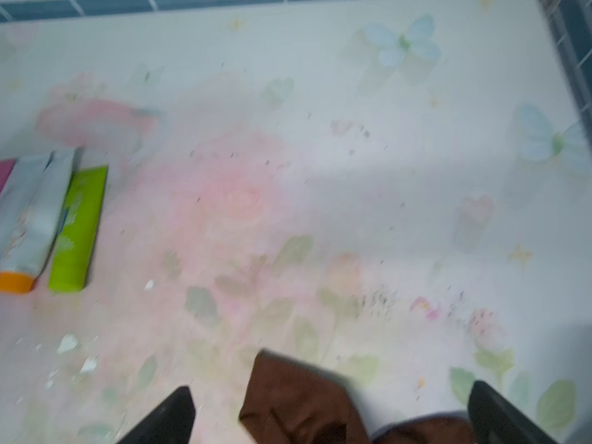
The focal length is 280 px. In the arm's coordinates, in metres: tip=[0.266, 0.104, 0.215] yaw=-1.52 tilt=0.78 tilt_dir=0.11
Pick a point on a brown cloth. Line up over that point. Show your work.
Brown cloth: pixel (299, 416)
Where the gripper would land: (333, 352)
Gap right in the picture ≈ -0.033 m
Gap up in the picture ≈ -0.056 m
Picture right, in the arm's axes = (cos(yaw), sin(yaw)) = (cos(-1.52), sin(-1.52)) = (0.051, -0.999)
Picture up, in the arm's axes = (-sin(yaw), cos(yaw)) = (0.999, 0.051)
Move = gap right · picture right + gap up · picture up = -0.033 · (0.051, -0.999) + (-0.056) · (0.999, 0.051) = (-0.058, 0.030) m
Goal = tip + move = (0.266, 0.104) + (-0.058, 0.030) = (0.208, 0.134) m
Distance to move = √((-0.058)² + 0.030²) = 0.065 m
Already lined up (within 0.02 m)? 0.065 ≥ 0.02, so no
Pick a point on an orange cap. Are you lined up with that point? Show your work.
Orange cap: pixel (12, 281)
Where the gripper would land: (333, 352)
Gap right in the picture ≈ -0.362 m
Gap up in the picture ≈ 0.064 m
Picture right, in the arm's axes = (cos(yaw), sin(yaw)) = (cos(-1.52), sin(-1.52)) = (0.051, -0.999)
Picture up, in the arm's axes = (-sin(yaw), cos(yaw)) = (0.999, 0.051)
Move = gap right · picture right + gap up · picture up = -0.362 · (0.051, -0.999) + 0.064 · (0.999, 0.051) = (0.045, 0.365) m
Goal = tip + move = (0.266, 0.104) + (0.045, 0.365) = (0.311, 0.469) m
Distance to move = √(0.045² + 0.365²) = 0.368 m
Lined up (within 0.02 m)? 0.368 ≥ 0.02, so no
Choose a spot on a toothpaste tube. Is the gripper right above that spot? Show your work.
Toothpaste tube: pixel (23, 259)
Where the gripper would land: (333, 352)
Gap right in the picture ≈ -0.356 m
Gap up in the picture ≈ 0.088 m
Picture right, in the arm's axes = (cos(yaw), sin(yaw)) = (cos(-1.52), sin(-1.52)) = (0.051, -0.999)
Picture up, in the arm's axes = (-sin(yaw), cos(yaw)) = (0.999, 0.051)
Move = gap right · picture right + gap up · picture up = -0.356 · (0.051, -0.999) + 0.088 · (0.999, 0.051) = (0.070, 0.360) m
Goal = tip + move = (0.266, 0.104) + (0.070, 0.360) = (0.336, 0.464) m
Distance to move = √(0.070² + 0.360²) = 0.367 m
Lined up (within 0.02 m)? 0.367 ≥ 0.02, so no
